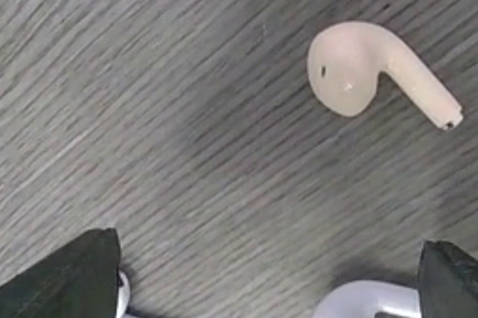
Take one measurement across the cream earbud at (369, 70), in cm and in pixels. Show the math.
True size ≈ 2.5 cm
Edges: (308, 63), (437, 79)
Apparent size = √((437 − 308)² + (79 − 63)²) = 130 px
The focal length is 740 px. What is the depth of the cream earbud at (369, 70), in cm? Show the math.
Distance from the camera = focal length × true size / apparent size = 740 × 2.5 / 130 = 14.2 cm
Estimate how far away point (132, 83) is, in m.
0.165
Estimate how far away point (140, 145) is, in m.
0.170
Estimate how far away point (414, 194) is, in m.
0.154
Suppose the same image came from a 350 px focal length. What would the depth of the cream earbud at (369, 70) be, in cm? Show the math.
Distance from the camera = focal length × true size / apparent size = 350 × 2.5 / 130 = 6.7 cm
